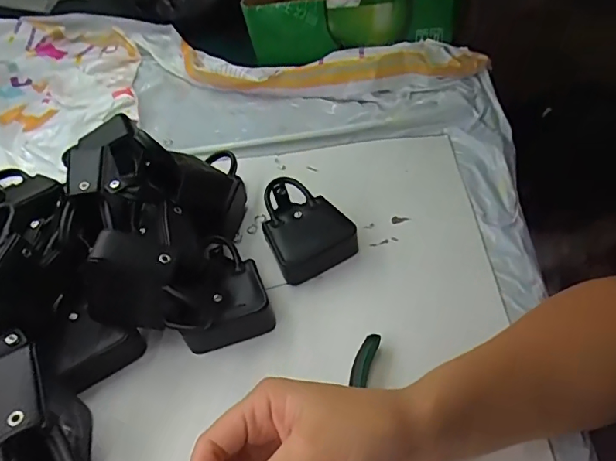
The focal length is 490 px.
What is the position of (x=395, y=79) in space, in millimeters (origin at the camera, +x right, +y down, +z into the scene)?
(114, -196, 630)

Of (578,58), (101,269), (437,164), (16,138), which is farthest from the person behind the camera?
(578,58)

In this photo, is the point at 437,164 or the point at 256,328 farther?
the point at 437,164

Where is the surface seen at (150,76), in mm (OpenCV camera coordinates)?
(-251, -246, 776)

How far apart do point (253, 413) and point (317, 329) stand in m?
0.171

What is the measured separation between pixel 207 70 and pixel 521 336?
54.8cm

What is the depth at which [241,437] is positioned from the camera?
24.5 cm

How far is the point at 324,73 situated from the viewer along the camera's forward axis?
2.083 ft

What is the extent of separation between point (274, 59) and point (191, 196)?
375 millimetres

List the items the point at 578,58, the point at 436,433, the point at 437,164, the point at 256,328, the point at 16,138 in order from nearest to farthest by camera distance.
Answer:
the point at 436,433, the point at 256,328, the point at 437,164, the point at 16,138, the point at 578,58

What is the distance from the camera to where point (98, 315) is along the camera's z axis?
1.285 ft

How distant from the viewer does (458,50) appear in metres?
0.643

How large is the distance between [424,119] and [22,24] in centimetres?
75.3

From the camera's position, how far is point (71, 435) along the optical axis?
314mm

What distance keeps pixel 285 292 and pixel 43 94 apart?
57.6cm

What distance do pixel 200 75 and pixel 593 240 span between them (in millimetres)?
787

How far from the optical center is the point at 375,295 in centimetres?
42.8

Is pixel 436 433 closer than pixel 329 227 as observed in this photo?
Yes

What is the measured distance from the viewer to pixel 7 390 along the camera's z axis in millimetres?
286

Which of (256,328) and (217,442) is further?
(256,328)

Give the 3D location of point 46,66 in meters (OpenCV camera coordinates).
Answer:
(-0.450, -0.281, 0.837)

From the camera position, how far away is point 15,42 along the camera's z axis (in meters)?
0.874

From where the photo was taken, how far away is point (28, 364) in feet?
0.967
